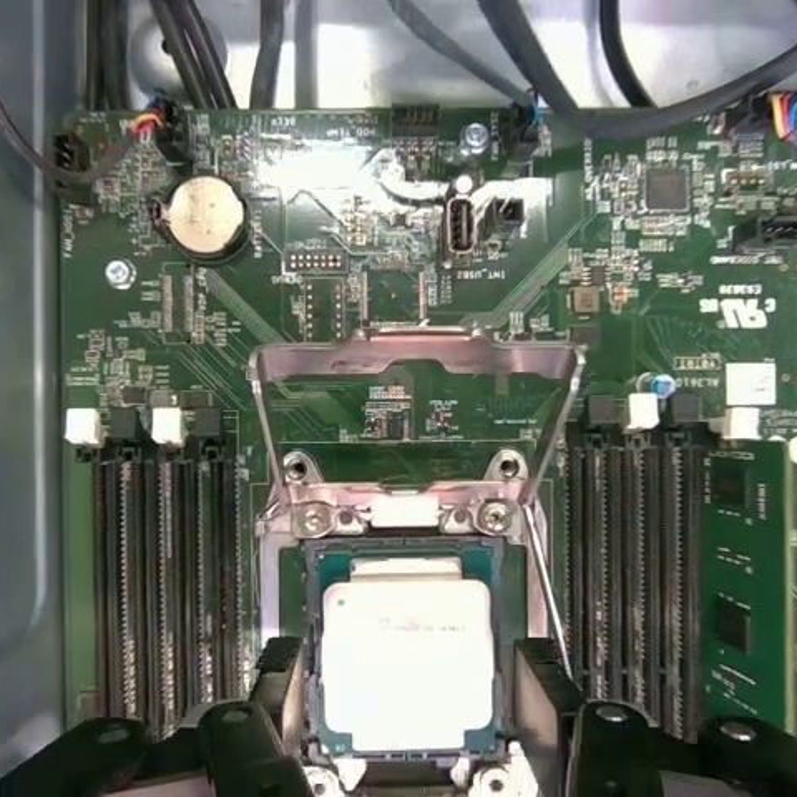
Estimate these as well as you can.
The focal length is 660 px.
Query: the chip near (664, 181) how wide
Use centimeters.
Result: 1.2 cm.
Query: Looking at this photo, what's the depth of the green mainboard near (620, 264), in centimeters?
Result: 17.6 cm.
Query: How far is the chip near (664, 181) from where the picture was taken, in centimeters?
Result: 17.6 cm.
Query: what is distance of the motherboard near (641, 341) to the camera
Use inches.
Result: 6.9 in.
